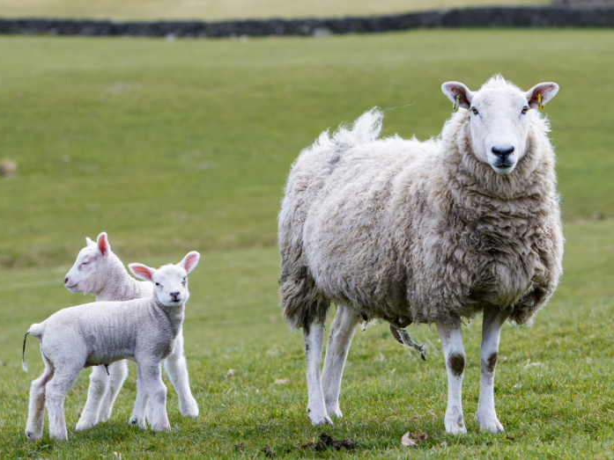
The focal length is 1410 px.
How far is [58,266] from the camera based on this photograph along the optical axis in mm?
47701

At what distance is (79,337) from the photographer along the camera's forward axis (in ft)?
40.3

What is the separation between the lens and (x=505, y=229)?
450 inches

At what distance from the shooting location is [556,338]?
1856 cm

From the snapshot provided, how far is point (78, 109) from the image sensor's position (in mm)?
77895

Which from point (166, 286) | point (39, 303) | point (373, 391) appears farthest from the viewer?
point (39, 303)

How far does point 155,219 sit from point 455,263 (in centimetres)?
4504

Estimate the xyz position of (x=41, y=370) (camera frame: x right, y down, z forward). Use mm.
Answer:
(-4328, 2300, 22976)

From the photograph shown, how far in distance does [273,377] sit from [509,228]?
7322mm

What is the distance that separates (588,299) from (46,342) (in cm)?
2122

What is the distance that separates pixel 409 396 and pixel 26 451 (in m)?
4.35

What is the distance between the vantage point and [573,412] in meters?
12.1

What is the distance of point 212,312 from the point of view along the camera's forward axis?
116 feet

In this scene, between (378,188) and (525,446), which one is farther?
(378,188)

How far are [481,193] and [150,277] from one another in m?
3.34

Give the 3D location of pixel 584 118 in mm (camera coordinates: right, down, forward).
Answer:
(15072, -6077, 76414)

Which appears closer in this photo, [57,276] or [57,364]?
[57,364]

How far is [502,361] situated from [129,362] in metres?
8.80

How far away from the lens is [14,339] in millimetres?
31948

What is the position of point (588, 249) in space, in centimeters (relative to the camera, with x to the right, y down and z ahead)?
(851, 59, 4258)

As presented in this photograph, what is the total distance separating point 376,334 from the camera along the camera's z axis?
72.4ft

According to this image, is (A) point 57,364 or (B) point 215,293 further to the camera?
(B) point 215,293

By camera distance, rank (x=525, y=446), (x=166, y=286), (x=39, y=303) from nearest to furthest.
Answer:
(x=525, y=446), (x=166, y=286), (x=39, y=303)
